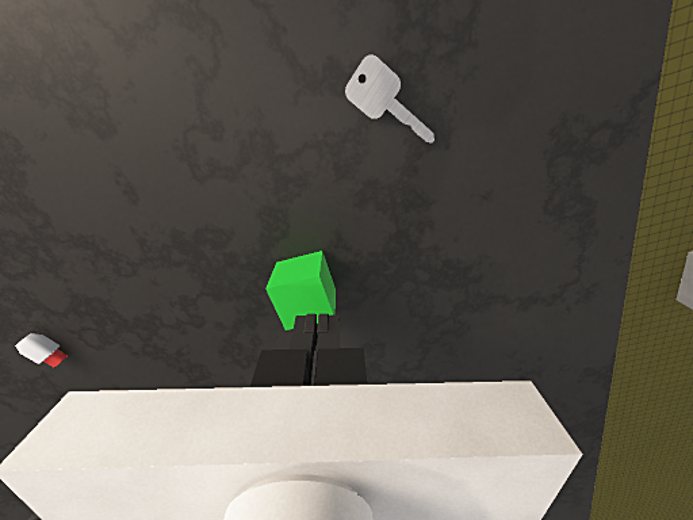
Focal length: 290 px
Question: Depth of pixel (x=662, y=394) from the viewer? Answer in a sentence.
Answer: The camera is 58.7 inches from pixel (x=662, y=394).

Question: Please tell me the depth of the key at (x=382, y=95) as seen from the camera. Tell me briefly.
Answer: About 5.9 inches from the camera.

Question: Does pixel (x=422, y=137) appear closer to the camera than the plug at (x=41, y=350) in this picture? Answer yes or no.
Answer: Yes.

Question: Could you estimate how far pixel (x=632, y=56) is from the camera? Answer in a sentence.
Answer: It's 5.8 inches away.

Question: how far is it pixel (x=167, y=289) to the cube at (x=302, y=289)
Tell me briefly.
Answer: About 4.2 inches.

